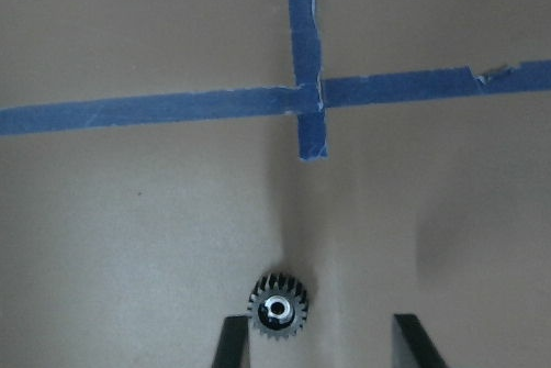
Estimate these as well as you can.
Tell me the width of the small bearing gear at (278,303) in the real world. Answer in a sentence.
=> From the image, the width of the small bearing gear at (278,303) is estimated at 2.2 centimetres.
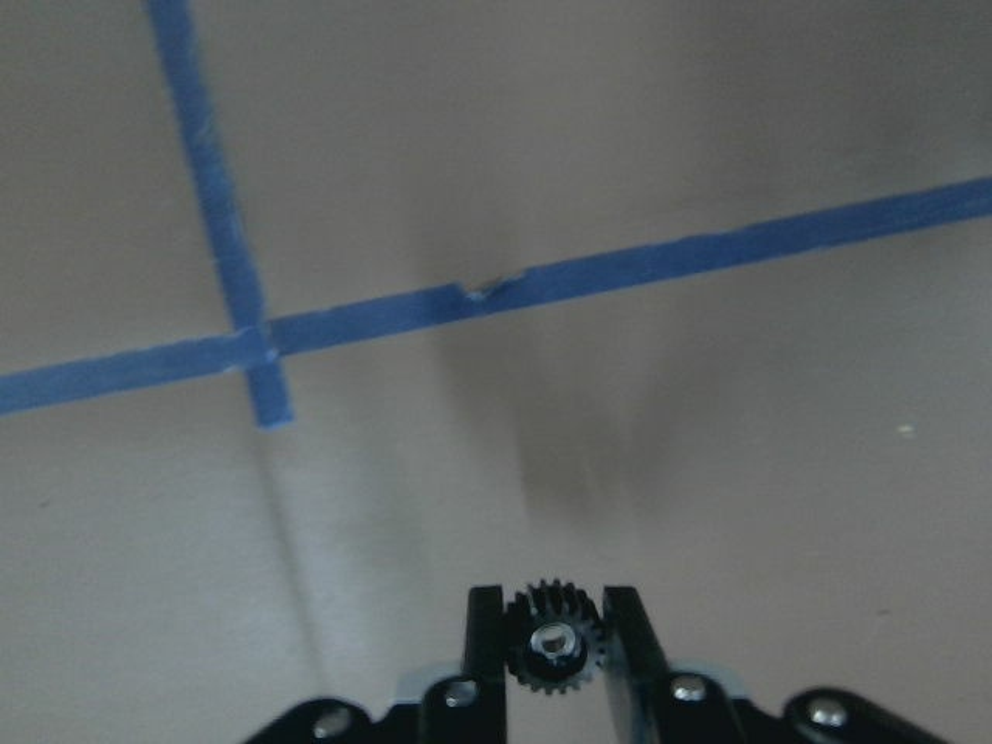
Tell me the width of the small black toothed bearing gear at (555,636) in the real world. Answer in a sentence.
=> From the image, the width of the small black toothed bearing gear at (555,636) is estimated at 1.9 centimetres.
